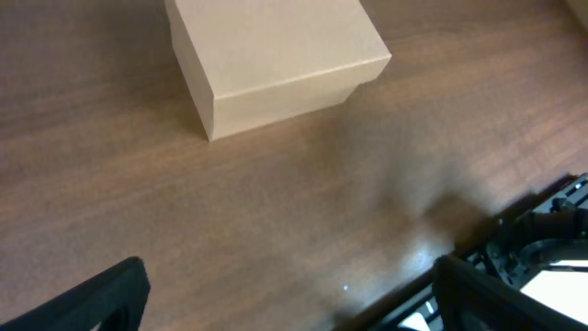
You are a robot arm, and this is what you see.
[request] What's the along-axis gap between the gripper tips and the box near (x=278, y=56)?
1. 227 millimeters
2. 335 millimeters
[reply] 1
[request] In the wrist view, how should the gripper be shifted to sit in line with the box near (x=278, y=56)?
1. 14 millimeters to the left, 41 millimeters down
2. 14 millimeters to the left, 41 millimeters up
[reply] 2
